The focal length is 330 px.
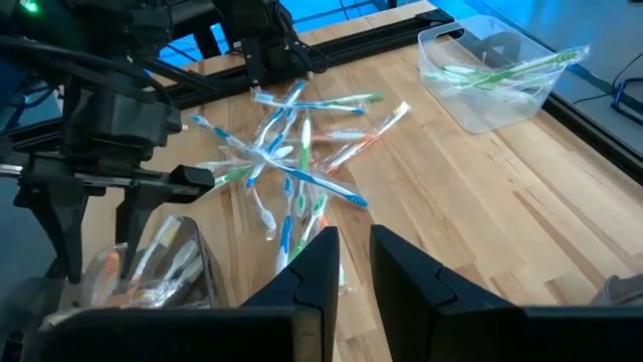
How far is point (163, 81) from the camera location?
0.696 m

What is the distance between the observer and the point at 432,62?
610 mm

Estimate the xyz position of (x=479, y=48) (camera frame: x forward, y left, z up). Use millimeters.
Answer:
(606, -286, 248)

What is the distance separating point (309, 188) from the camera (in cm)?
44.0

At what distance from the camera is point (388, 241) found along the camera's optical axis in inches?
3.47

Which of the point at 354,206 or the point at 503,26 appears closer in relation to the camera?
the point at 354,206

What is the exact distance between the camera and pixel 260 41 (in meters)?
0.625

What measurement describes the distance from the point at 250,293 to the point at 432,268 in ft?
1.108

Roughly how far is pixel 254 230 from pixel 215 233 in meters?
0.054

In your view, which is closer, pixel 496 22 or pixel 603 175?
pixel 603 175

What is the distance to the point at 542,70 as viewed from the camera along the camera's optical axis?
449 millimetres

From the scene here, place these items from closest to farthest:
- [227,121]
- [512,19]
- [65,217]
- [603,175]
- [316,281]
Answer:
[316,281] < [65,217] < [603,175] < [227,121] < [512,19]

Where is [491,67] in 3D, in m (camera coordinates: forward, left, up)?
(0.578, -0.295, 0.202)

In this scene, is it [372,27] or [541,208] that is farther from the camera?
[372,27]

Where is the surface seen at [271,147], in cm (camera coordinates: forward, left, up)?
(49.8, 8.6, 5.1)

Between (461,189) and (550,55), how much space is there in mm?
228

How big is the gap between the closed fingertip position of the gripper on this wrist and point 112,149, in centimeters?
23.7

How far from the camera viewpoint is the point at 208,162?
49.9 cm

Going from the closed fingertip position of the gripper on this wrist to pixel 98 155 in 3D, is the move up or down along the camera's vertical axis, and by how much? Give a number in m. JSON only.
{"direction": "up", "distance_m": 0.038}

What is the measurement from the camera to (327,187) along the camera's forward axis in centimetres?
43.7

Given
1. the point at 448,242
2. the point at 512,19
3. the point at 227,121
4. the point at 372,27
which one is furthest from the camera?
the point at 512,19

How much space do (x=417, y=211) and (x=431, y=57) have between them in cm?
35.8

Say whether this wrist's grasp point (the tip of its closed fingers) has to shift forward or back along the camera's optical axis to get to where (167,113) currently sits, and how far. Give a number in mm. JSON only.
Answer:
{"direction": "forward", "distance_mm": 145}

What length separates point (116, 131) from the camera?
23.2 cm

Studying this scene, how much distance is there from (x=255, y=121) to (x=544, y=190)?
0.455 metres

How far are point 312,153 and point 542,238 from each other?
0.317m

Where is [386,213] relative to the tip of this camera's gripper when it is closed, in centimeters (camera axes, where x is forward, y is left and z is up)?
(30.8, -6.5, -2.4)
